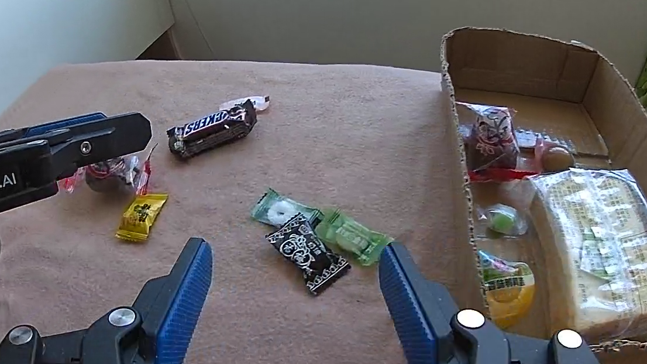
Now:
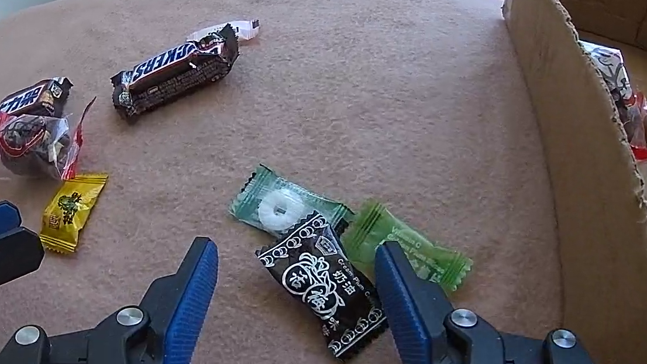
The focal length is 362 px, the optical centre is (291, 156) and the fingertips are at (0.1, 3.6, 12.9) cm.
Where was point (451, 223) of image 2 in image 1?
[382, 220]
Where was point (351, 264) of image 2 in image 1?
[320, 239]
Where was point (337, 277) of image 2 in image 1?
[310, 245]
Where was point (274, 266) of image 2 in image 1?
[275, 242]
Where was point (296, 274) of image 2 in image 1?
[288, 245]
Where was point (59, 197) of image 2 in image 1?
[134, 206]
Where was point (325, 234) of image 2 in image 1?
[304, 224]
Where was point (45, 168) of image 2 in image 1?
[122, 187]
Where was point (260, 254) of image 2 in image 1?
[267, 237]
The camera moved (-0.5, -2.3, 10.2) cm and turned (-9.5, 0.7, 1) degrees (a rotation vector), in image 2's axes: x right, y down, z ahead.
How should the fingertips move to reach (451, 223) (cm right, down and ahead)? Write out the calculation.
Match in image 1: (382, 220)
Lens distortion: too large to triangulate
Depth ~ 12.9 cm
Right of the camera ~ 6.2 cm
Down from the camera ~ 2.6 cm
Offset = (right, down, depth) - fingertips = (6.2, 2.6, 12.9) - (0.1, 3.6, 12.9) = (6.1, -1.0, 0.0) cm
Between the fingers? no
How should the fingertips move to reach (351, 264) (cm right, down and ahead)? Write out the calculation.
Match in image 1: (320, 239)
Lens distortion: small
Corrected for the turn = (320, 239) rotated by (9.5, -0.7, -1) degrees = (316, 177)
Disparity in y = 177 - 264 = -87 px
Pixels from centre = 177 - 156 = 21 px
Depth = (focal length * move down - pixels from centre * move ahead) / disparity = (362 * (-2.3) - 21 * 10.2) / (-87) = (-832.6 - 214.2) / (-87) = -1046.8 / (-87) = 12.0 cm
Right of the camera ~ 2.1 cm
Down from the camera ~ 3.8 cm
Offset = (right, down, depth) - fingertips = (2.1, 3.8, 12.0) - (0.1, 3.6, 12.9) = (2.0, 0.2, -0.9) cm
Between the fingers? yes
